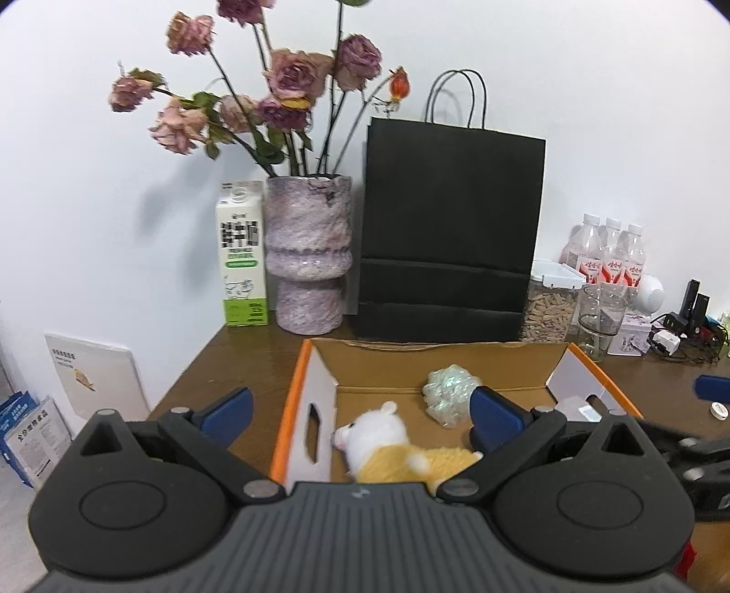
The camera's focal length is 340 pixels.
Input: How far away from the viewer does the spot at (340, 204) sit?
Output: 46.8 cm
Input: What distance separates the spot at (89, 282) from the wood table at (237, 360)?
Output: 57.0 cm
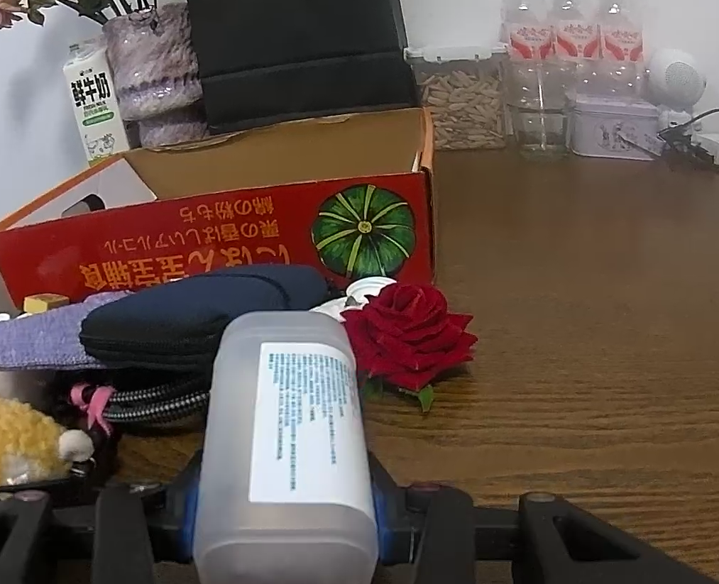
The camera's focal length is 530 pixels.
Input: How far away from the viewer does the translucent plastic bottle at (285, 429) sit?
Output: 10.8 cm
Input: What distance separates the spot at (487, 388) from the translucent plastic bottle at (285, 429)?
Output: 14.2 cm
